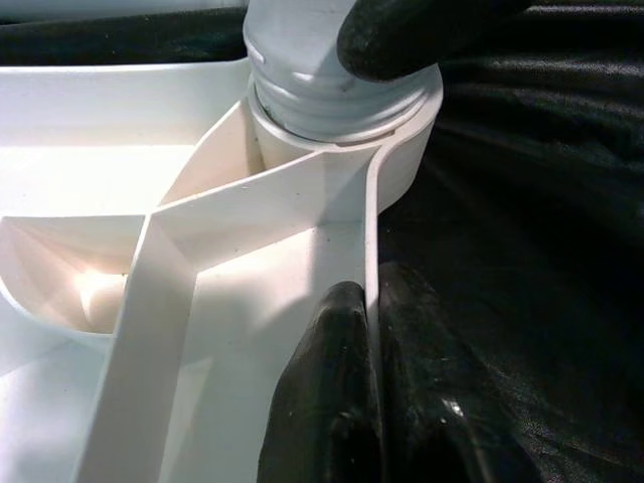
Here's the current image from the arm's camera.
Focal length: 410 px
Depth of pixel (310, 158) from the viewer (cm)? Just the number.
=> 11.9
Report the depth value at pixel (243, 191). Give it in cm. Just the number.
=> 12.5
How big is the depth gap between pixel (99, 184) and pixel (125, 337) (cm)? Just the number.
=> 8.8
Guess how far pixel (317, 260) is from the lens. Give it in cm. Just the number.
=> 14.4
